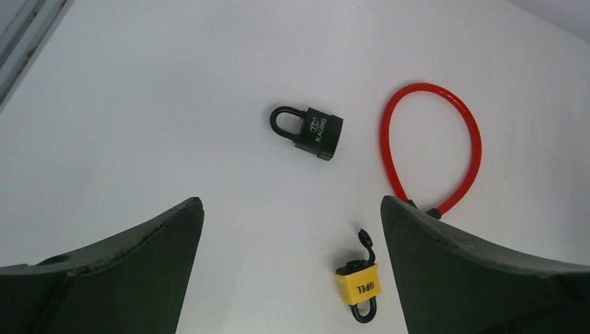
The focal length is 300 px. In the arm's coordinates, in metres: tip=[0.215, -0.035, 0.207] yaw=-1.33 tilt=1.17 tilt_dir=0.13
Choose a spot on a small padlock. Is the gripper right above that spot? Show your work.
Small padlock: pixel (316, 138)
Spot straight below the gripper: (248, 230)
Gap right in the picture ≈ 0.074 m
Gap up in the picture ≈ 0.108 m
Picture right, in the arm's axes = (cos(yaw), sin(yaw)) = (cos(-1.33), sin(-1.33)) = (0.238, -0.971)
Picture up, in the arm's axes = (-sin(yaw), cos(yaw)) = (0.971, 0.238)
Move = gap right × picture right + gap up × picture up = 0.074 × (0.238, -0.971) + 0.108 × (0.971, 0.238) = (0.122, -0.046) m
New position = tip + move = (0.215, -0.035) + (0.122, -0.046) = (0.337, -0.081) m
Distance to move = √(0.122² + (-0.046)²) = 0.130 m
Lined up (within 0.02 m)? 0.130 ≥ 0.02, so no
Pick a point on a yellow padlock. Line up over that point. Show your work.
Yellow padlock: pixel (357, 278)
Spot straight below the gripper: (248, 230)
Gap right in the picture ≈ 0.118 m
Gap up in the picture ≈ -0.052 m
Picture right, in the arm's axes = (cos(yaw), sin(yaw)) = (cos(-1.33), sin(-1.33)) = (0.238, -0.971)
Picture up, in the arm's axes = (-sin(yaw), cos(yaw)) = (0.971, 0.238)
Move = gap right × picture right + gap up × picture up = 0.118 × (0.238, -0.971) + (-0.052) × (0.971, 0.238) = (-0.022, -0.127) m
New position = tip + move = (0.215, -0.035) + (-0.022, -0.127) = (0.193, -0.162) m
Distance to move = √((-0.022)² + (-0.127)²) = 0.129 m
Lined up before the move (within 0.02 m)? 0.129 ≥ 0.02, so no
